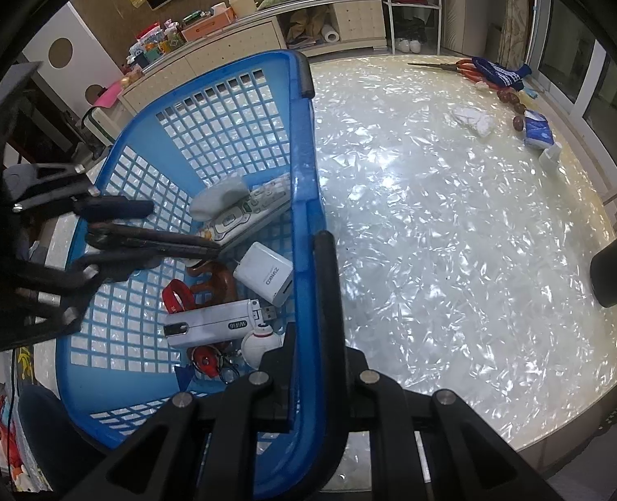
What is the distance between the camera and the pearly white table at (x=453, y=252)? Roughly 202 mm.
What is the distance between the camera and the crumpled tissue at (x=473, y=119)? Roughly 246 mm.
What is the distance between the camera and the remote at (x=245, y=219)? Roughly 220 mm.
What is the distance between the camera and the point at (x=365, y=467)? Roughly 145 mm.
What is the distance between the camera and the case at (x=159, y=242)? Roughly 130 mm.
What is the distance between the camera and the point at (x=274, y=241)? Roughly 235 mm.
